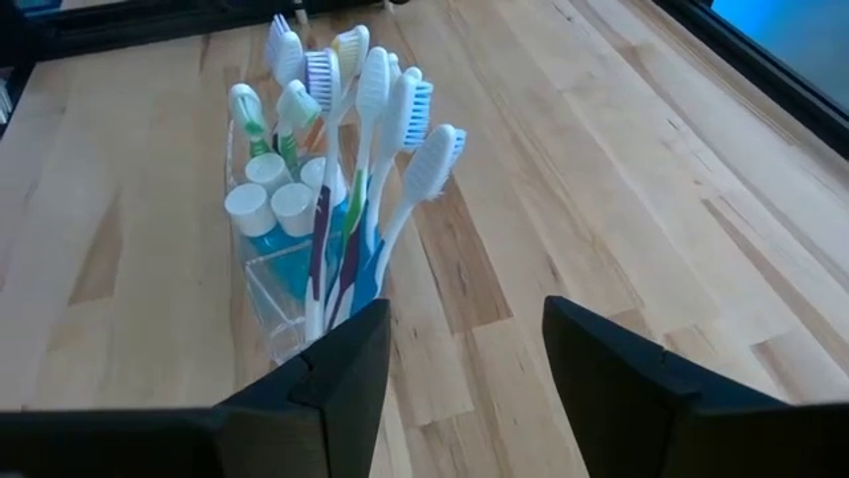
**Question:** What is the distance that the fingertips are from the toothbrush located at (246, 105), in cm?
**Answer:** 13.5 cm

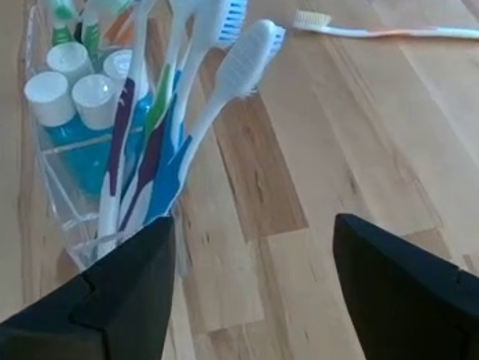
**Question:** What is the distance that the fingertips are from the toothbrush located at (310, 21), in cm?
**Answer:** 33.3 cm

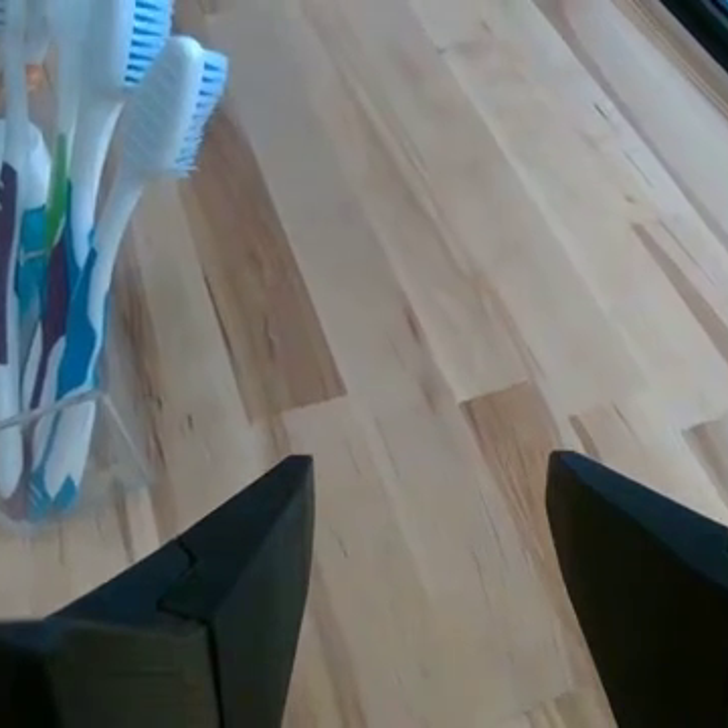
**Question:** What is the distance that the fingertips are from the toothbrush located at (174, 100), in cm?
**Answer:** 9.0 cm

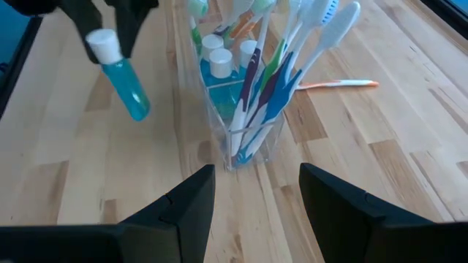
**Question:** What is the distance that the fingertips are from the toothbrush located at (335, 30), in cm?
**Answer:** 11.1 cm

